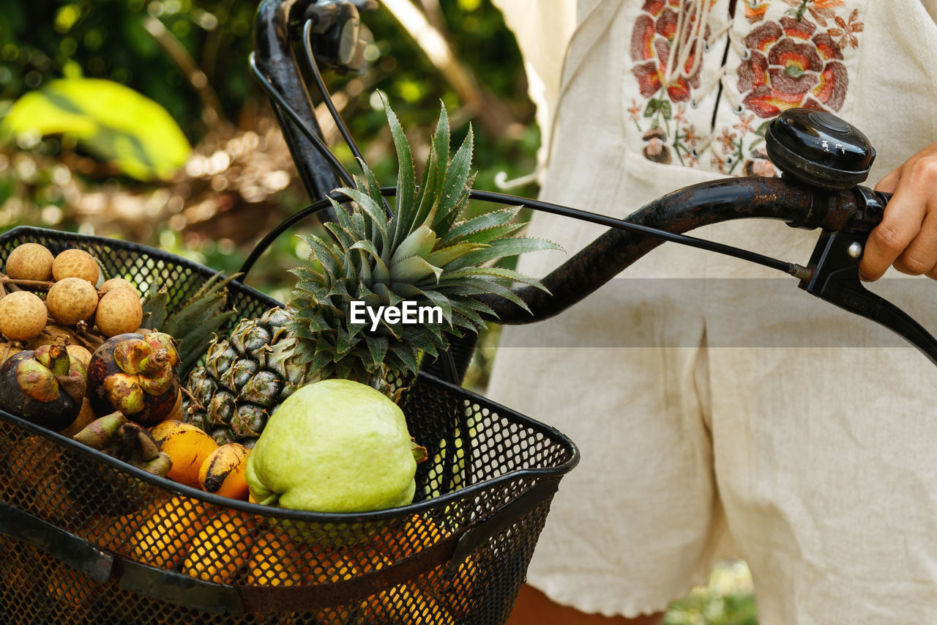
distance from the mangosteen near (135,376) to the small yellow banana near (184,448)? about 1.9 in
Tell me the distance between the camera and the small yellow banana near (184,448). about 27.2 in
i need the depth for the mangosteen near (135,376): about 26.5 in
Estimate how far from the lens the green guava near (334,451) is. about 25.5 in
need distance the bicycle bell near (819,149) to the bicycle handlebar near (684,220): about 3.4 in
